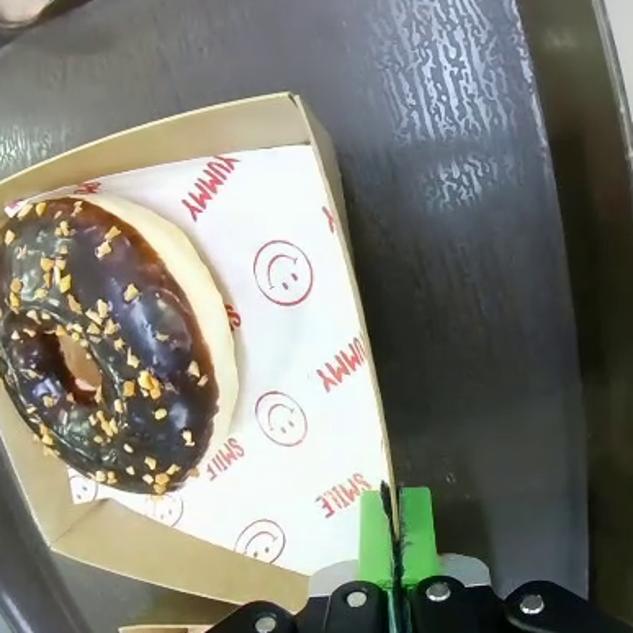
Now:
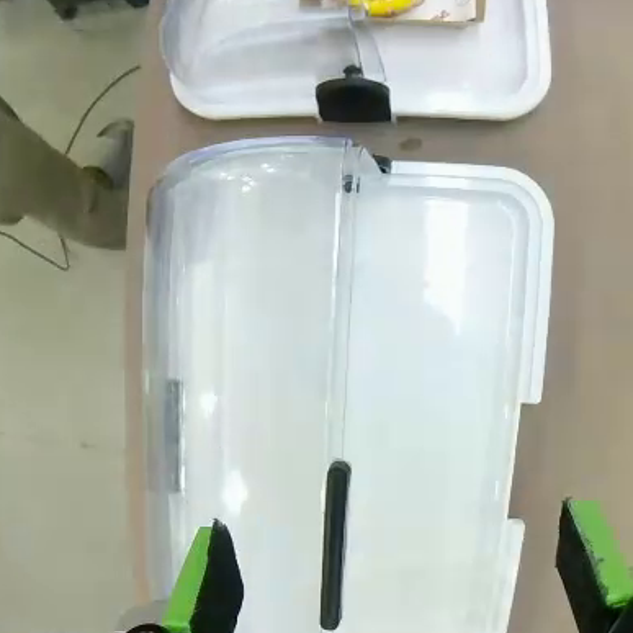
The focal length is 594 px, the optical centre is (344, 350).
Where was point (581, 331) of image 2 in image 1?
out of view
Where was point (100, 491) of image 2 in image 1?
hidden
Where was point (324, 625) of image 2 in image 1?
out of view
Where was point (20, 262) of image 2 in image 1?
hidden
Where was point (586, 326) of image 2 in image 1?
out of view
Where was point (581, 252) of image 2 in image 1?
out of view
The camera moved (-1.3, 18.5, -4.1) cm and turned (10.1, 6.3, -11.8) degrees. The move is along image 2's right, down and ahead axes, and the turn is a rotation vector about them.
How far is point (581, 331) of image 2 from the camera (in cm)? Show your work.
Match in image 1: out of view, so can't triangulate
Depth ≈ 46.0 cm
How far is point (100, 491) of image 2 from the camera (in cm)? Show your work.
Match in image 1: hidden, so can't triangulate
Depth ≈ 148.7 cm
